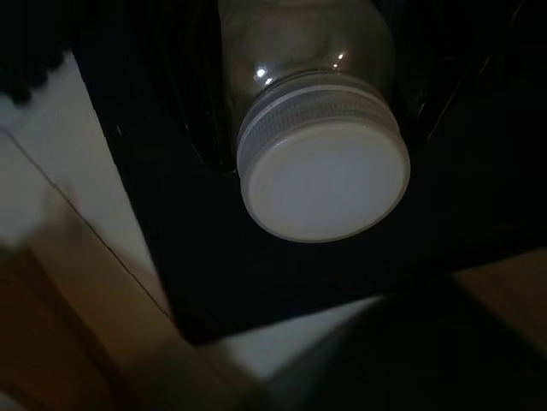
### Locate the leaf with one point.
No leaf in view

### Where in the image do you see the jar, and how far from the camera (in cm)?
(308, 76), 7 cm

